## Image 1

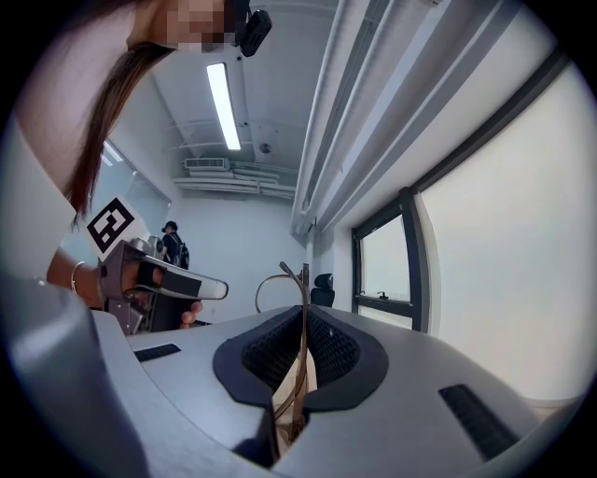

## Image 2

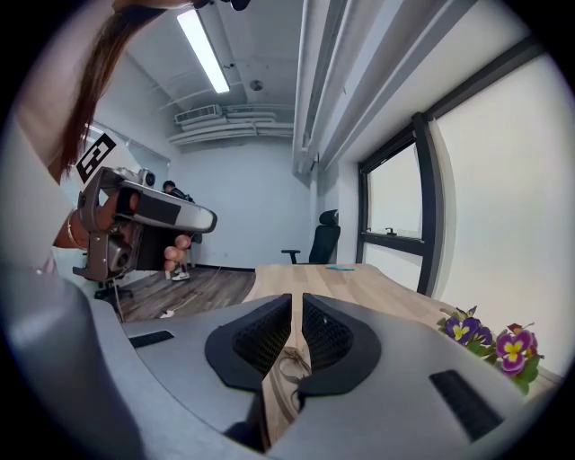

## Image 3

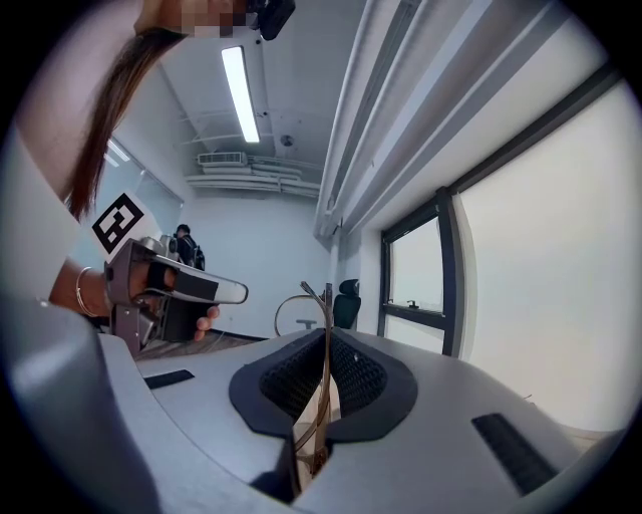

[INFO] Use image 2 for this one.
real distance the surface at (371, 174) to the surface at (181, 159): 3.8 m
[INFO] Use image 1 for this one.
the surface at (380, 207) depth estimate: 1.3 m
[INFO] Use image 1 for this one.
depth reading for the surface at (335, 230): 1.8 m
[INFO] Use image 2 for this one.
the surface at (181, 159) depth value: 2.4 m
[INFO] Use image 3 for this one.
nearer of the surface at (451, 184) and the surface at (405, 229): the surface at (451, 184)
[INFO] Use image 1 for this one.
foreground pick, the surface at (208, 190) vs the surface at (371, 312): the surface at (371, 312)
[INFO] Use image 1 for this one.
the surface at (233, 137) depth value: 1.6 m
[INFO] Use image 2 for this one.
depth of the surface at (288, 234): 2.6 m
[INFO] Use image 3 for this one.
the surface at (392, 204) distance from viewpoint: 1.2 m
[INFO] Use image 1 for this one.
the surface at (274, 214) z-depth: 2.9 m
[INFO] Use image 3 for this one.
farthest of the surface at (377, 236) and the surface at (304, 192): the surface at (304, 192)
